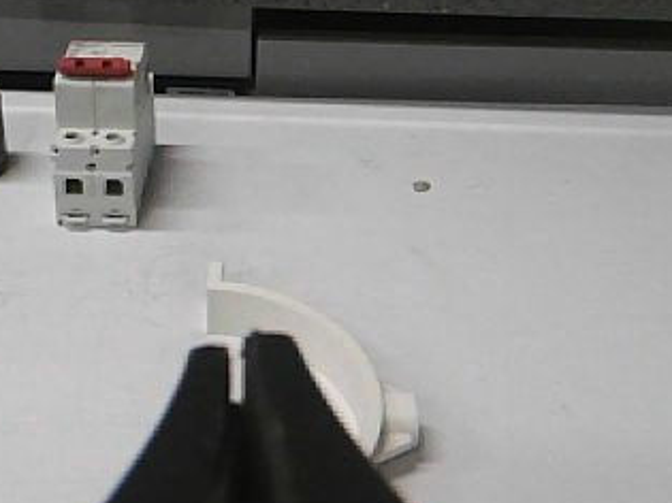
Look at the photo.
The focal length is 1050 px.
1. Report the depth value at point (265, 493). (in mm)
91 millimeters
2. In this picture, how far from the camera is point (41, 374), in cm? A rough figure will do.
38 centimeters
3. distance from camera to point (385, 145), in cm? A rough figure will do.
53 centimeters
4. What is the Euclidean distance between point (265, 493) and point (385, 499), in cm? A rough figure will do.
1 centimeter
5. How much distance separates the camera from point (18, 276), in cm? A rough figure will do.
43 centimeters
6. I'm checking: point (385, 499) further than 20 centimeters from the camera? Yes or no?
No
